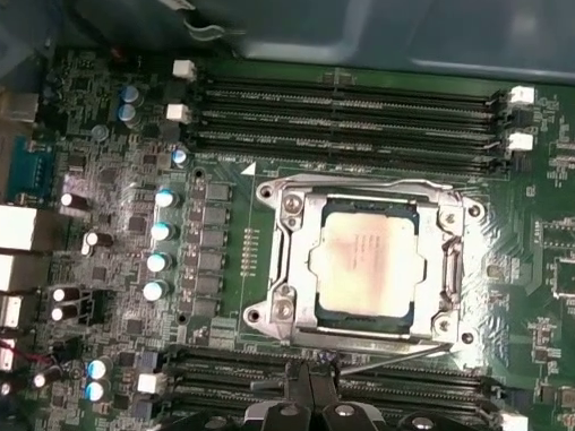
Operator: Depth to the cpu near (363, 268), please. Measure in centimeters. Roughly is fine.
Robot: Estimated at 20 centimeters.
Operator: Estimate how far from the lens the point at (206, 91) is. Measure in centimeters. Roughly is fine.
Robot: The point at (206, 91) sits about 21 centimeters away.
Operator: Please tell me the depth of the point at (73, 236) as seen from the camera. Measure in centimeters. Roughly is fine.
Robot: Somewhere near 21 centimeters.
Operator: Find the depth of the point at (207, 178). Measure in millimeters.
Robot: Approximately 209 millimeters.
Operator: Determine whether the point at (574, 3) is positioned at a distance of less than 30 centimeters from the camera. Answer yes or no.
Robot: yes
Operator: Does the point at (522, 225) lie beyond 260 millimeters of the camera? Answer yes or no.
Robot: no
